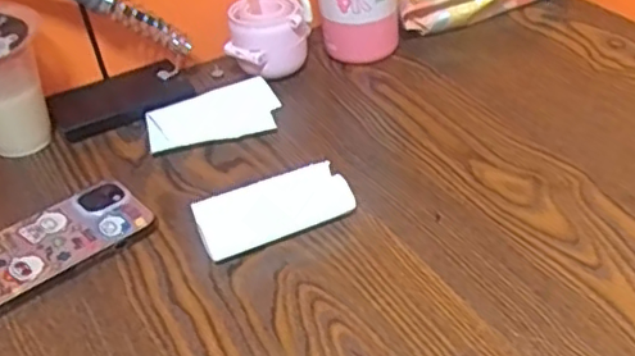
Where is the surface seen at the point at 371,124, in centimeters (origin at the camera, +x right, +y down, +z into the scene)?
(4.5, -4.3, 59.6)

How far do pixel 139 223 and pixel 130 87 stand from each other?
180 millimetres

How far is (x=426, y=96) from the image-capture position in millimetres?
625

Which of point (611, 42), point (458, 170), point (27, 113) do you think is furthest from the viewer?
point (611, 42)

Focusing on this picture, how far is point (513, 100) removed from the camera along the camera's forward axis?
1.982 ft

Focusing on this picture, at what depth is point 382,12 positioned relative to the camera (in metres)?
0.64

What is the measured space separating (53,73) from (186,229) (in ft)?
0.58

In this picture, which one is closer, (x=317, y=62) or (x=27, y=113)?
(x=27, y=113)

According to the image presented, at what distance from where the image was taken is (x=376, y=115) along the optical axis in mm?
605

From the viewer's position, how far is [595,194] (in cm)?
49.9

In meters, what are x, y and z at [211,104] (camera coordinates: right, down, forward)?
(-0.087, -0.061, 0.619)

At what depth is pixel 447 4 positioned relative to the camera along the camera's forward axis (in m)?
0.68

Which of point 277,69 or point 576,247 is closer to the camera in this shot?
point 576,247

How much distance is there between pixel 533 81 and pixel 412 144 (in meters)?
0.14

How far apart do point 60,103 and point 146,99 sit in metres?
0.07

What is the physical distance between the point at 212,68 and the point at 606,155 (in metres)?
0.35

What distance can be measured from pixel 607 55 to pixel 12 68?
49.2 centimetres

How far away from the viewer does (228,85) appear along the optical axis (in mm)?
636

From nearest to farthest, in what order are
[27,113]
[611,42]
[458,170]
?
1. [458,170]
2. [27,113]
3. [611,42]

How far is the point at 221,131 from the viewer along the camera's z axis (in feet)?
1.97

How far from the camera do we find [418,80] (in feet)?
2.13

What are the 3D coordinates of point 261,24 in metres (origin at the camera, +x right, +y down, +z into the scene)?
(-0.046, -0.127, 0.623)

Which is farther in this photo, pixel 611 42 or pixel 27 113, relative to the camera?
pixel 611 42
